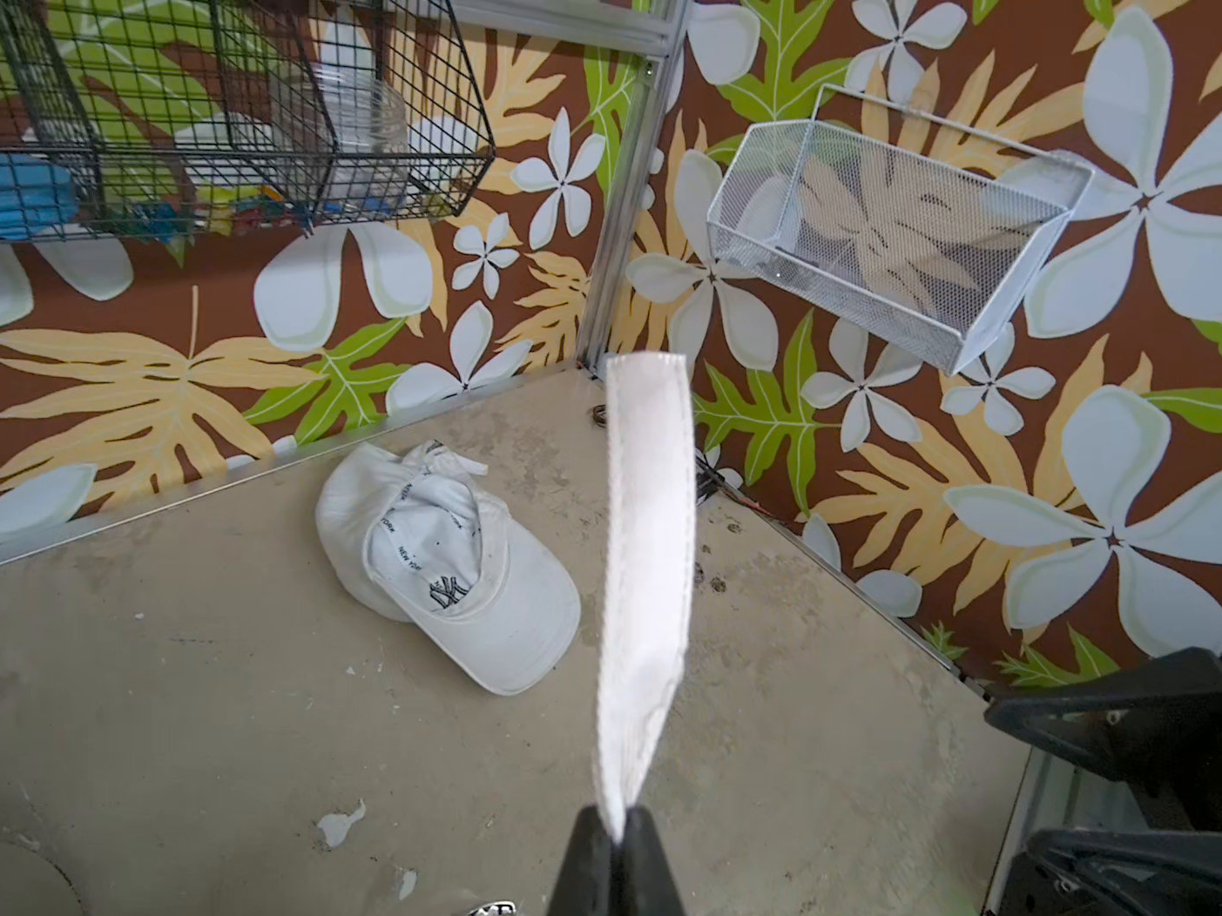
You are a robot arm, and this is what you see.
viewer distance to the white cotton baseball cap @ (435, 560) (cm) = 55.6
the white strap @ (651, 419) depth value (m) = 0.105
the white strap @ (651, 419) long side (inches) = 2.8
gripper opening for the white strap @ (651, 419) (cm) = 1.4
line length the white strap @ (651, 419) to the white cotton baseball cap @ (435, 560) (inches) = 19.2
